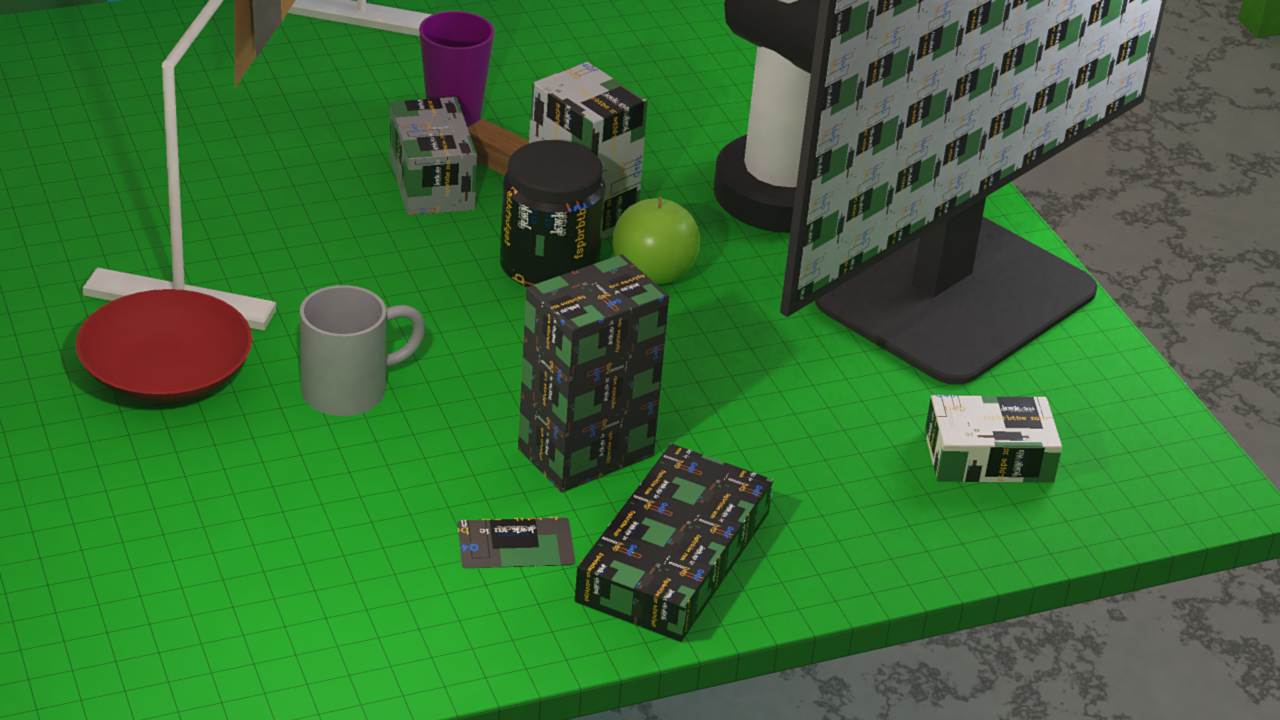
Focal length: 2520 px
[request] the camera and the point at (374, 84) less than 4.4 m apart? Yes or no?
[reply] Yes.
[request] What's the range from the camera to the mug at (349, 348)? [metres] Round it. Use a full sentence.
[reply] Along the camera's viewing axis, the mug at (349, 348) is 2.0 m out.
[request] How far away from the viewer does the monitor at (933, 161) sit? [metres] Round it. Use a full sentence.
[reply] In this image, the depth of the monitor at (933, 161) is roughly 2.1 m.
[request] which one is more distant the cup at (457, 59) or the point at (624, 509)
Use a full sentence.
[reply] Comparing the cup at (457, 59) with the point at (624, 509), the object at greater depth is the cup at (457, 59).
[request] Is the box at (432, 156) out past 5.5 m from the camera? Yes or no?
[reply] No.
